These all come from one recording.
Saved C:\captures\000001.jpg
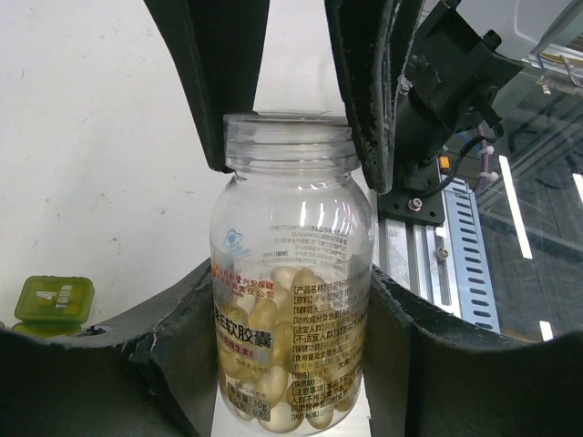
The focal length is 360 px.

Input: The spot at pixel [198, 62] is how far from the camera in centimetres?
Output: 8.5 centimeters
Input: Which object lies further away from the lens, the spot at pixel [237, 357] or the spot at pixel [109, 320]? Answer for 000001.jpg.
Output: the spot at pixel [237, 357]
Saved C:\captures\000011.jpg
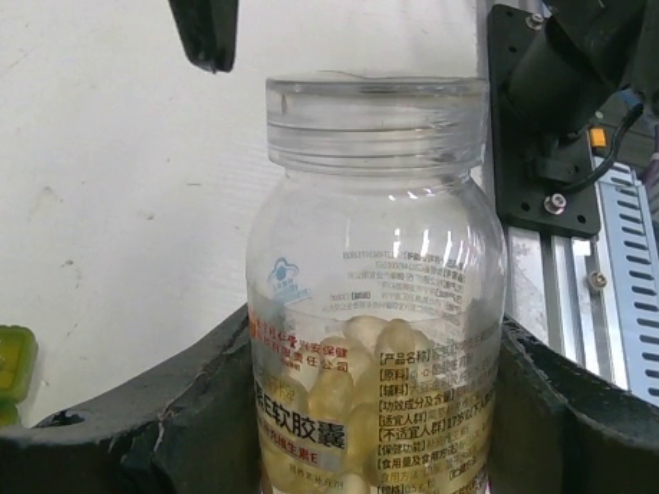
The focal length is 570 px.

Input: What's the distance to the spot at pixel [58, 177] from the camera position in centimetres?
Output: 29.6 centimeters
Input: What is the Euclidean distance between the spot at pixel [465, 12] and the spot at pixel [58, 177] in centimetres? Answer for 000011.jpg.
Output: 31.1 centimeters
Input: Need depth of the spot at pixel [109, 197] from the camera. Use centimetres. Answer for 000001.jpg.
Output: 29.4 centimeters
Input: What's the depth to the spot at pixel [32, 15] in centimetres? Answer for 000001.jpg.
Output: 36.9 centimeters
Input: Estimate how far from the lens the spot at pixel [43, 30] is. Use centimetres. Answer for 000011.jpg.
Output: 33.6 centimeters
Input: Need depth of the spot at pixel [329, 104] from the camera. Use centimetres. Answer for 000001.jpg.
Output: 41.0 centimeters
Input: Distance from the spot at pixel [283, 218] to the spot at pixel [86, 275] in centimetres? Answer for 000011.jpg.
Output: 20.8 centimeters
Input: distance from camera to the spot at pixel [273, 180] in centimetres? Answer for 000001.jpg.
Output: 9.0 centimeters
